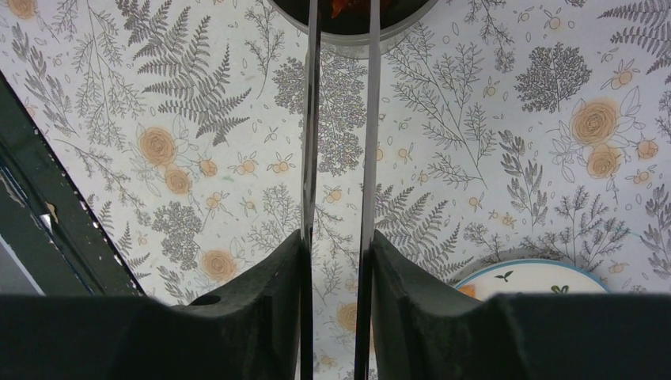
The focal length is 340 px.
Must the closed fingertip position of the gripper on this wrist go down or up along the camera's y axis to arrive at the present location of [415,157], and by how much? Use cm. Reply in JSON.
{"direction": "up", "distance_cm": 5.4}

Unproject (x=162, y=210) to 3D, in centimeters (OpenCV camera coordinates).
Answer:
(-19.6, 1.8, 37.9)

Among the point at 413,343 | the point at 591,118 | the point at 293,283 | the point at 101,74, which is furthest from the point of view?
the point at 101,74

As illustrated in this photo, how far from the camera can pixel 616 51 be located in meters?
0.29

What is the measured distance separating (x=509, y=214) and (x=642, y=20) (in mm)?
194

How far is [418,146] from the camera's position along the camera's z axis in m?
0.33

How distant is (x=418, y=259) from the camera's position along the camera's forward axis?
37.2 cm

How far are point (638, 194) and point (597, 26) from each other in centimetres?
16.6

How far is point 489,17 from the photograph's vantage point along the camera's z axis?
11.51 inches

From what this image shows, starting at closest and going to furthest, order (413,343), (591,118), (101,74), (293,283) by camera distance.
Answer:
(413,343) < (293,283) < (591,118) < (101,74)

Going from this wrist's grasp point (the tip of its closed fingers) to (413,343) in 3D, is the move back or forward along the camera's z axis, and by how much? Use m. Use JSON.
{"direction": "back", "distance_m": 0.085}

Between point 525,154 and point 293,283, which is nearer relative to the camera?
point 293,283

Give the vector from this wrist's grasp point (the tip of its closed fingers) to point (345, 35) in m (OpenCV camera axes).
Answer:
(0.004, -0.095, 0.016)

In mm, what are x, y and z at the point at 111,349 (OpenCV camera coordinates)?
(-21, 14, 32)

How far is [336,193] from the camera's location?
35.6 cm

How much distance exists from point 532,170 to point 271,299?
1.074ft

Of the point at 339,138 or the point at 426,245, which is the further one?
the point at 426,245

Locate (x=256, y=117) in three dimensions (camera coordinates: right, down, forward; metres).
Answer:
(-0.081, -0.075, 0.337)

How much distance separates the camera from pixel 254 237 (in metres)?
0.38

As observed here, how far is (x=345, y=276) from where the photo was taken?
38.7 centimetres

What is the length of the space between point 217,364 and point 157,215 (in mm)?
374

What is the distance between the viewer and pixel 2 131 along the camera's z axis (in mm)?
363

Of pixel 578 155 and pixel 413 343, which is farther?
pixel 578 155

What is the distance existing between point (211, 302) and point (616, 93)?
377 mm

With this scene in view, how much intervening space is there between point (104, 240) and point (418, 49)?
40.2 centimetres

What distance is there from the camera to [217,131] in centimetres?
34.5

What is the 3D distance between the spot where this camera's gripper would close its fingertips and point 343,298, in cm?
26.8
